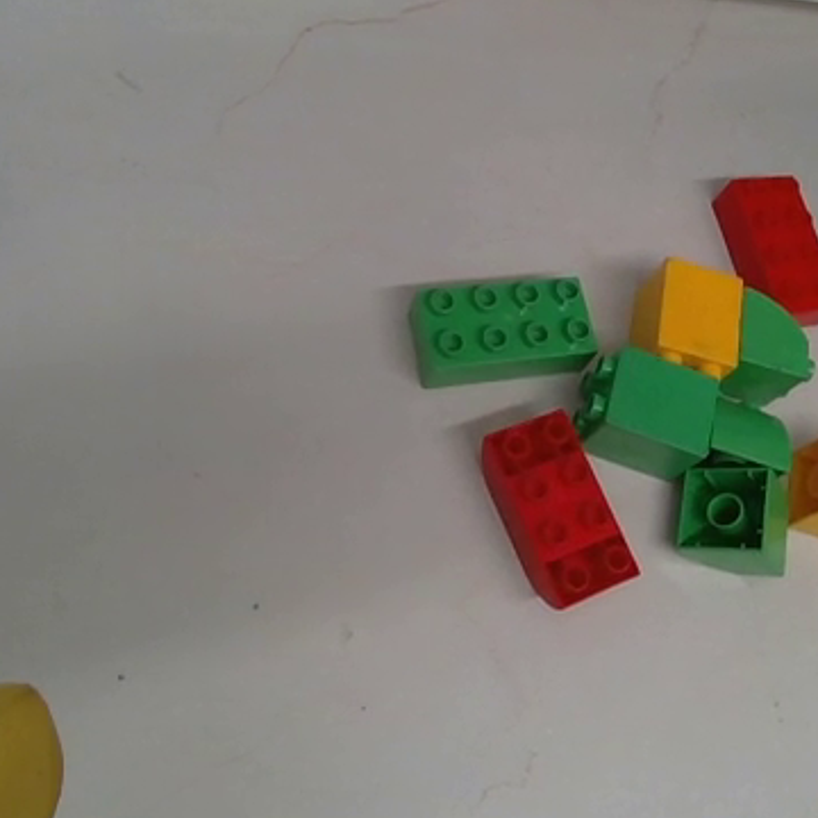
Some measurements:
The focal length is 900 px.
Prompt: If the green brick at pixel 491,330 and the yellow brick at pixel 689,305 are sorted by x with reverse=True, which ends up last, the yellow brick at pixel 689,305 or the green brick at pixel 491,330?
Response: the green brick

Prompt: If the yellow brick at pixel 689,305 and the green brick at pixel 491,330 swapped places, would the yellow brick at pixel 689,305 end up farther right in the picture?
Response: no

